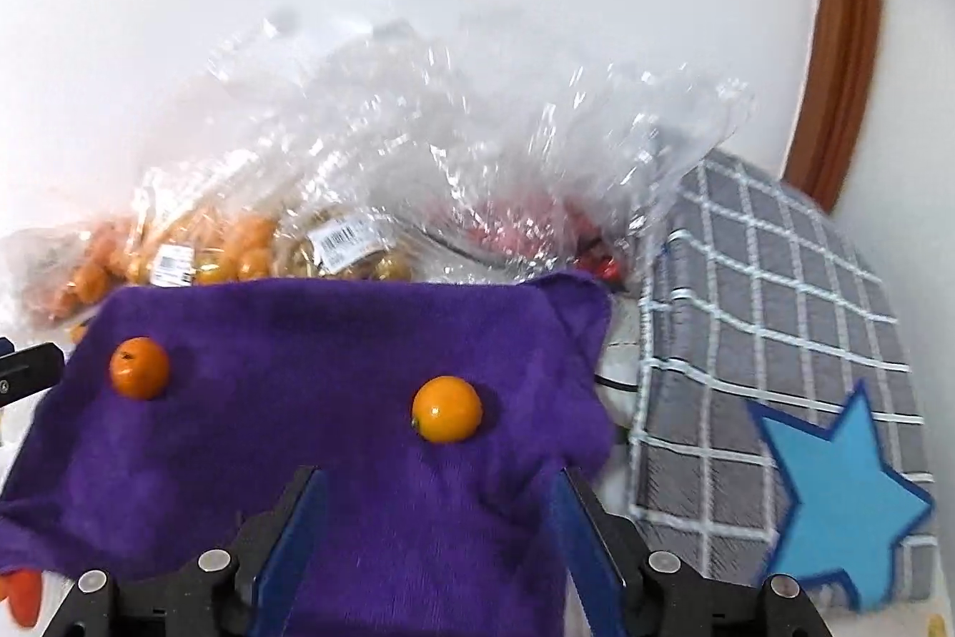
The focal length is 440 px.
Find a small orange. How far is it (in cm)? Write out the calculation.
Position in the image: (448, 405)
Opposite edges: (412, 409), (482, 409)
Size in pixels = 482 − 412 = 70 px
True size ≈ 3.4 cm
Distance from the camera = focal length × true size ÷ size in pixels = 440 × 3.4 ÷ 70 = 21.4 cm
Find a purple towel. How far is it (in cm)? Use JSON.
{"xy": [432, 589], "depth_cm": 17.6}
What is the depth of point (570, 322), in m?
0.253
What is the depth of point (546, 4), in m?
0.273
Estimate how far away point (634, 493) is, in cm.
18.6
